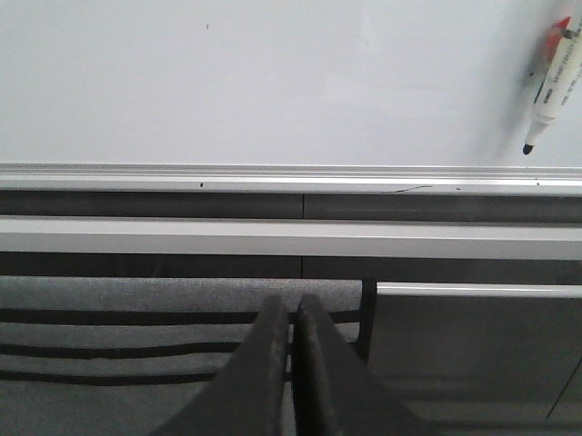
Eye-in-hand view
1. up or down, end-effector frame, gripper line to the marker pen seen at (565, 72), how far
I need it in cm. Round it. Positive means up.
5
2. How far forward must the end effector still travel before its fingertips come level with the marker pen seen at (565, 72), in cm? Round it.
14
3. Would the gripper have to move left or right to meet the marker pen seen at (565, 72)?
right
